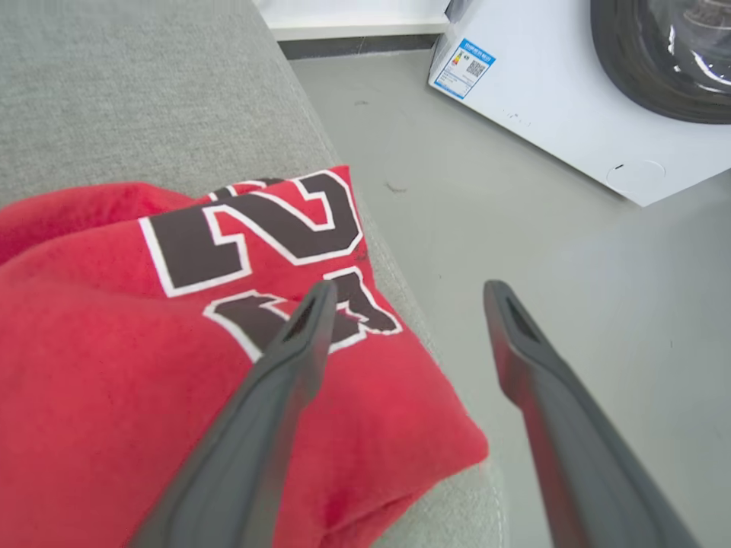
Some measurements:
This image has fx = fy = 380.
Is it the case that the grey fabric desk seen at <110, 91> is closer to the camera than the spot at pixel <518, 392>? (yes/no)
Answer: No.
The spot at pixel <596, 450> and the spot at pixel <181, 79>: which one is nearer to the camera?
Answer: The spot at pixel <596, 450>.
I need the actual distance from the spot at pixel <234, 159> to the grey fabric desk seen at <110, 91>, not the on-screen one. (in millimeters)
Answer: 53 mm.
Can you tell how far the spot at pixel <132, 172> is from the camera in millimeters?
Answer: 150 mm.
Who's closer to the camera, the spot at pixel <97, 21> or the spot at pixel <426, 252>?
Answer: The spot at pixel <97, 21>.
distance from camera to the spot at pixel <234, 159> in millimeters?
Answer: 170 mm.
